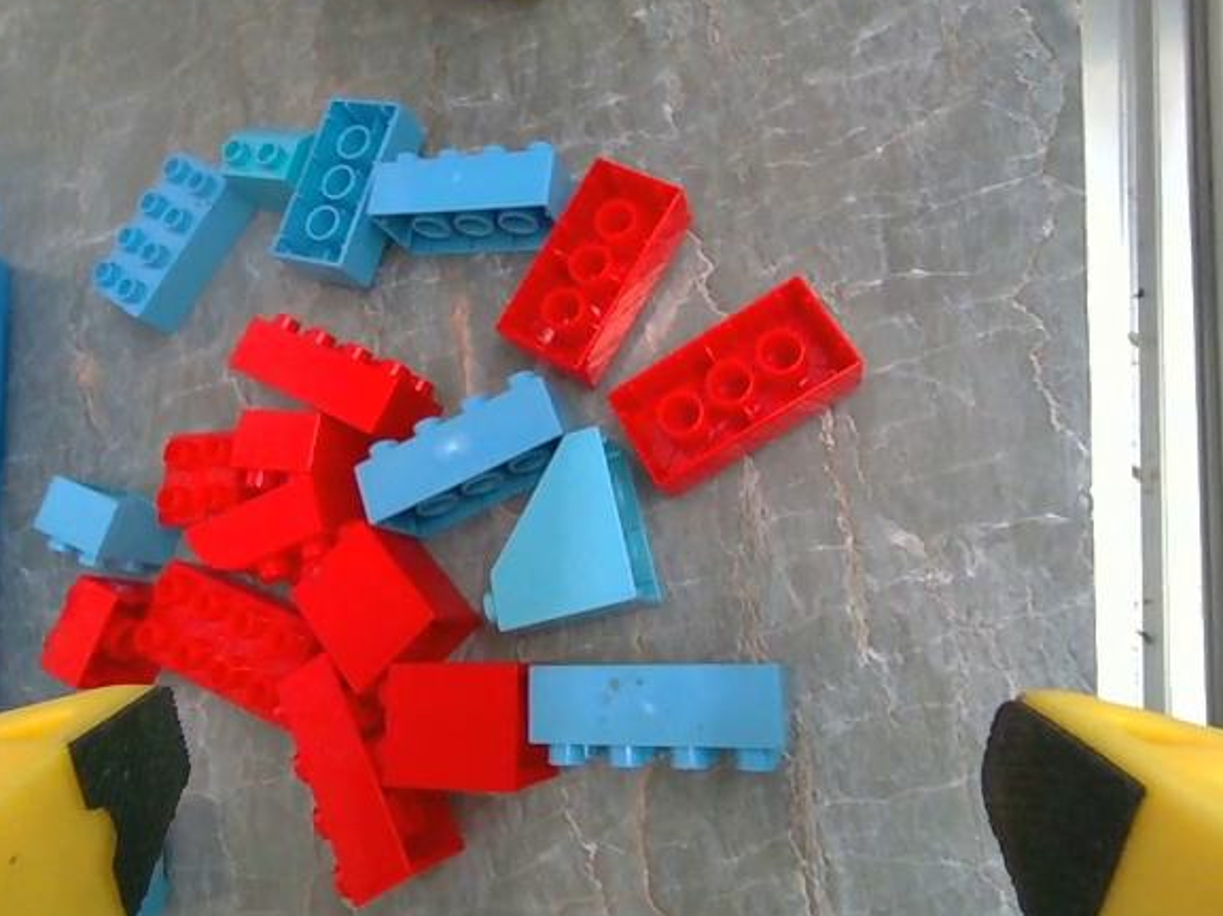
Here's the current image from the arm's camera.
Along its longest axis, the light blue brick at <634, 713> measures 64 mm.
